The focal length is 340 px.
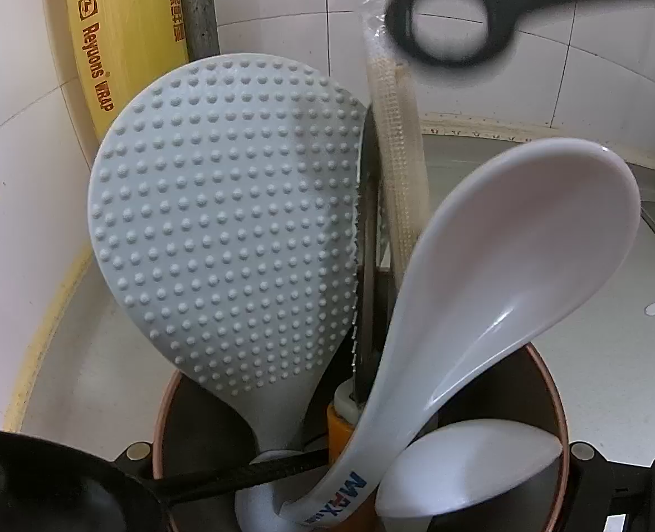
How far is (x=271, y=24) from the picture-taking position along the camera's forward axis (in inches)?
15.43

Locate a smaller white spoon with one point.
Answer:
(470, 469)

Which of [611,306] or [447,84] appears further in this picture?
[447,84]

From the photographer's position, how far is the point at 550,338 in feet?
0.97

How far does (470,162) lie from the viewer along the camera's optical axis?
1.639ft

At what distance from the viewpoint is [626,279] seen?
1.139ft

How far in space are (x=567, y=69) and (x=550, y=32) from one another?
0.07 metres

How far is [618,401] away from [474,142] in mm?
425

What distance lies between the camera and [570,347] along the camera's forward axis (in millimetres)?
285

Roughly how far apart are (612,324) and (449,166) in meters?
0.34

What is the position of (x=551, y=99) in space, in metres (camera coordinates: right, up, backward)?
(0.346, 0.273, -0.416)

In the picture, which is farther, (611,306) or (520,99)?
(520,99)

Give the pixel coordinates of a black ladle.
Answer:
(19, 508)

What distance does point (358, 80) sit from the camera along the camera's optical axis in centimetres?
44.6

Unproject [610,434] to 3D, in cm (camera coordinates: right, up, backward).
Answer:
(25.7, -15.0, -20.7)

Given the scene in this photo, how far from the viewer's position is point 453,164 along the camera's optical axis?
0.50 meters

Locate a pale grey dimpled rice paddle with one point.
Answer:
(225, 241)

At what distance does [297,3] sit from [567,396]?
0.56 m

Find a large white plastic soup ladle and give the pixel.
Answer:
[503, 285]

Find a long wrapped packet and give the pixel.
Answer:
(397,152)

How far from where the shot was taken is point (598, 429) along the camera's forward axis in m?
0.21
